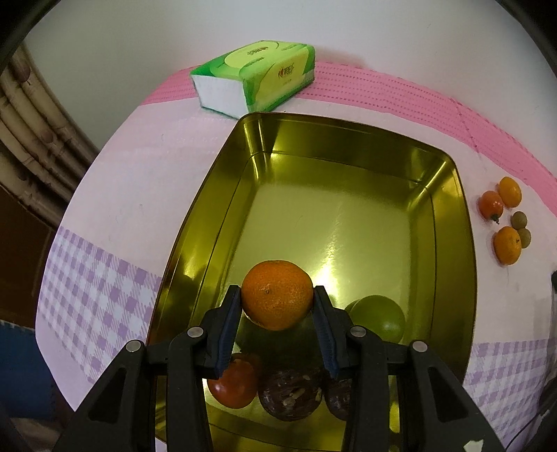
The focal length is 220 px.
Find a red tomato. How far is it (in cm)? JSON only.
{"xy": [235, 389], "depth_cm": 9.5}
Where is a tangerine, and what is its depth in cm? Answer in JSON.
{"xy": [277, 291], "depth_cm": 10.7}
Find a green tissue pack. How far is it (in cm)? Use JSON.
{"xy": [254, 77], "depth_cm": 16.6}
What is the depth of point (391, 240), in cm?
14.7
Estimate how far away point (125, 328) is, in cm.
13.5
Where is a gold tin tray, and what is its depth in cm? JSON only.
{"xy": [366, 208], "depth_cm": 15.9}
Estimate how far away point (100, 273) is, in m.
0.16
